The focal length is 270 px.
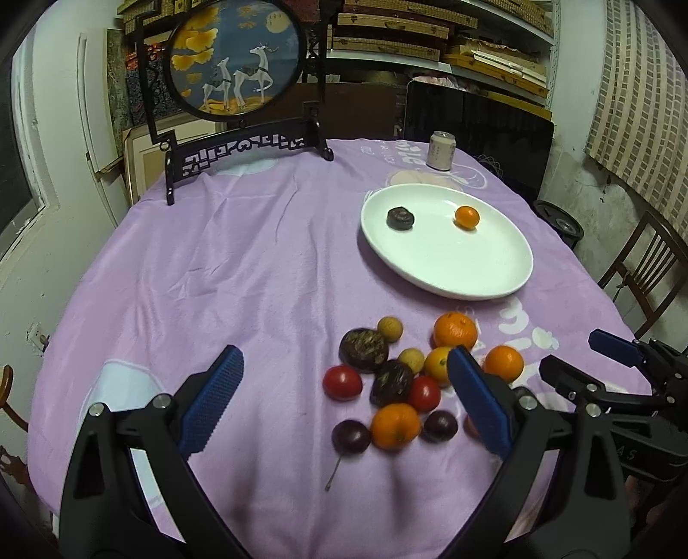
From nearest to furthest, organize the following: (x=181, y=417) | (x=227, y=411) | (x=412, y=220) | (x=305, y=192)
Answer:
(x=181, y=417)
(x=227, y=411)
(x=412, y=220)
(x=305, y=192)

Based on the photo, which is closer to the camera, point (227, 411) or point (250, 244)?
point (227, 411)

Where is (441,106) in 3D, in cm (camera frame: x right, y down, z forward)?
(46.5, -79.7, 101.9)

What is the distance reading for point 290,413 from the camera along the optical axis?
0.191 metres

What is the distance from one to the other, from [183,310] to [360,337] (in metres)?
0.199

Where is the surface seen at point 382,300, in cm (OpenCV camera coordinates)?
(4.2, 2.9, 28.8)

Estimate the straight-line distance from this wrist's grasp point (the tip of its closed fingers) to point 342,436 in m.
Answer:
0.089

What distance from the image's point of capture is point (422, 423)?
7.33 inches

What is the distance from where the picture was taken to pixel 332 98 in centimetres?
104.9

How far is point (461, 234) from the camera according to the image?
37.6 cm

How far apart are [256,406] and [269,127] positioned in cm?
56.2

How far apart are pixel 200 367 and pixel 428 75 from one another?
4.897 ft

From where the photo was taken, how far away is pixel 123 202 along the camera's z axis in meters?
1.085

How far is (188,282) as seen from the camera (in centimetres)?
28.6

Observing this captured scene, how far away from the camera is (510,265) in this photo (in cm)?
32.5

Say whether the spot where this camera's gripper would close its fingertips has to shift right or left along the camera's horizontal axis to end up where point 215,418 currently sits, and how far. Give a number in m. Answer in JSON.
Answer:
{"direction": "left", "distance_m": 0.047}

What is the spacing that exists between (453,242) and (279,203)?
0.918ft

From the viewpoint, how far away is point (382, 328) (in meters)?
0.243

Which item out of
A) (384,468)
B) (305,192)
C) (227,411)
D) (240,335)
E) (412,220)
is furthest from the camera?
(305,192)

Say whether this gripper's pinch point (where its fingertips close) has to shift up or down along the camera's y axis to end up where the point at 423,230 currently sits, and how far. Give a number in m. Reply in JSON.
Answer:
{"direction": "up", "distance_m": 0.098}

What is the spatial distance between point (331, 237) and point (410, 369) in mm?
219

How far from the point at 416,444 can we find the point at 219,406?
0.167 meters

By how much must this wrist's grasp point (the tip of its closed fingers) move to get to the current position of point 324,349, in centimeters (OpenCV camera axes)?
(-1.8, 3.6, 10.7)

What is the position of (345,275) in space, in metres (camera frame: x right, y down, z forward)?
(0.002, 0.003, 0.309)

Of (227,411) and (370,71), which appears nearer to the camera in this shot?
(227,411)

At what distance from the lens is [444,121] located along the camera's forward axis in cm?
106.8

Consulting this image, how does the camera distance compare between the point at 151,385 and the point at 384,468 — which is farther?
the point at 151,385
